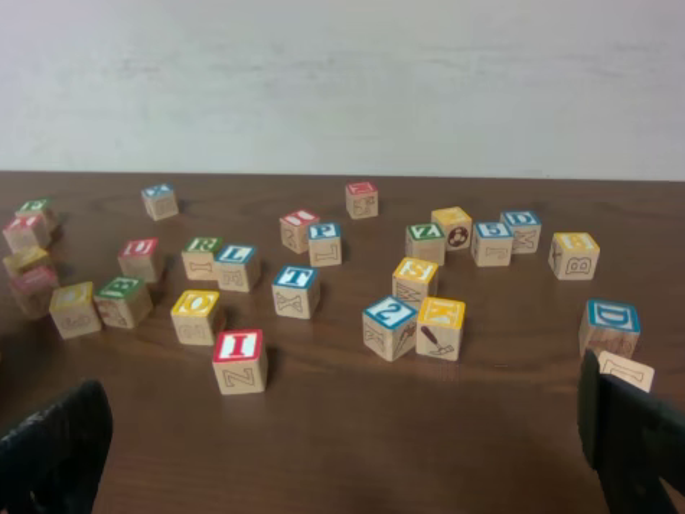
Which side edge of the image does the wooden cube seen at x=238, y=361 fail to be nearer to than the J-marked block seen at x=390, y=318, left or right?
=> right
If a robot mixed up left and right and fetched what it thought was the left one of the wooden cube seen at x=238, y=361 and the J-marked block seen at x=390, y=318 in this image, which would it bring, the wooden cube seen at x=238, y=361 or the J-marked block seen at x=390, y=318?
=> the J-marked block
